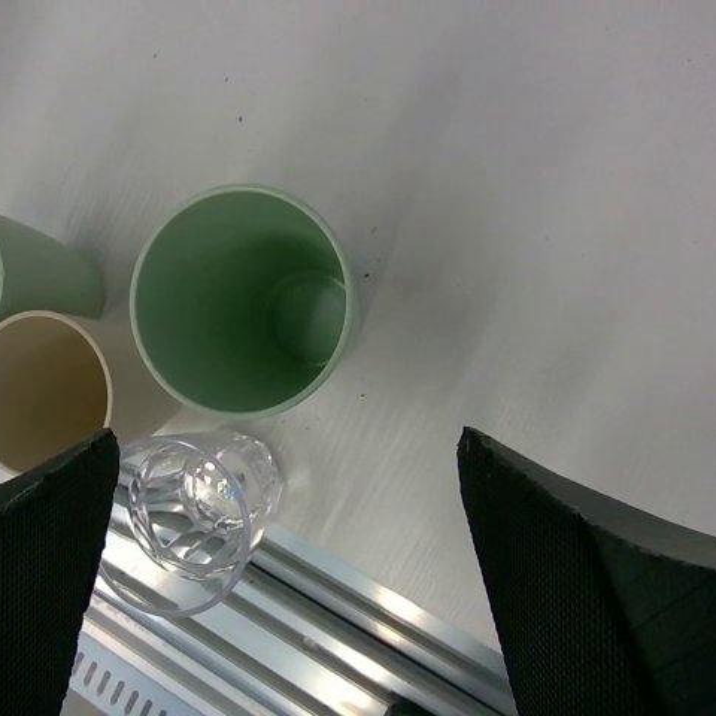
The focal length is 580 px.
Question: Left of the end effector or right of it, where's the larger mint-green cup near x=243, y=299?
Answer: Left.

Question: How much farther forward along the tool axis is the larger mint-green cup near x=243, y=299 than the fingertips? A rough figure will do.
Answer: 0.14 m.

